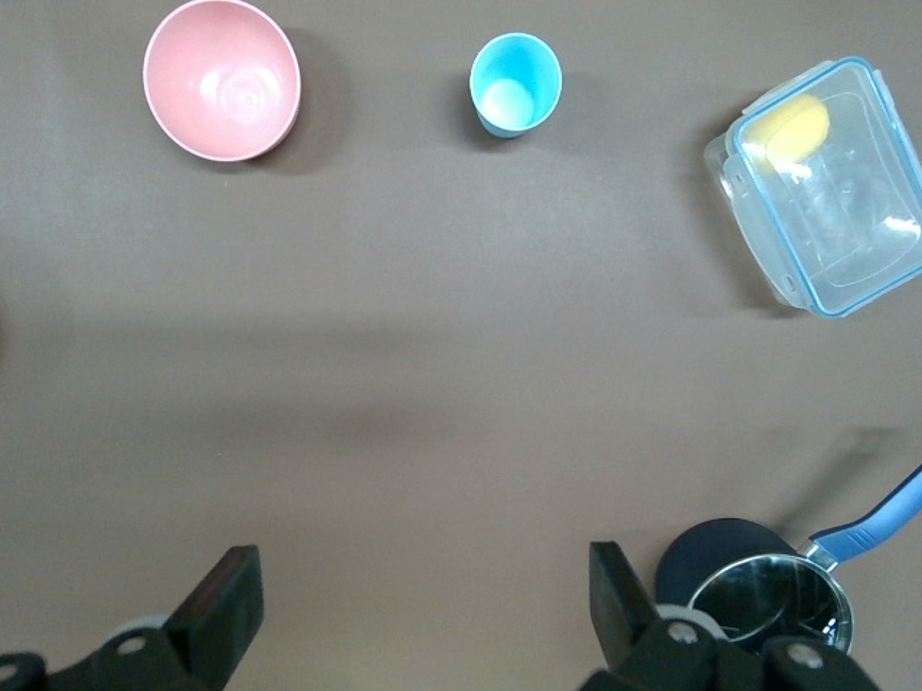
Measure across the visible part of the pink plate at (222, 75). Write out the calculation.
Physical span ≈ 13.7 cm
Edges: (144, 80), (300, 80)
Apparent span = 300 - 144 = 156 px
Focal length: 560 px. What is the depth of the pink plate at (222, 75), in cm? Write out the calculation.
Distance from the camera = focal length * physical span / apparent span = 560 * 13.7 / 156 = 49.2 cm
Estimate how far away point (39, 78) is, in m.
0.529
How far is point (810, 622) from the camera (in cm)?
58.1
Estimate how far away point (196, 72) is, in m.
0.516
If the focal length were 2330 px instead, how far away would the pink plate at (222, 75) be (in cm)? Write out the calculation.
Distance from the camera = focal length * physical span / apparent span = 2330 * 13.7 / 156 = 204.6 cm
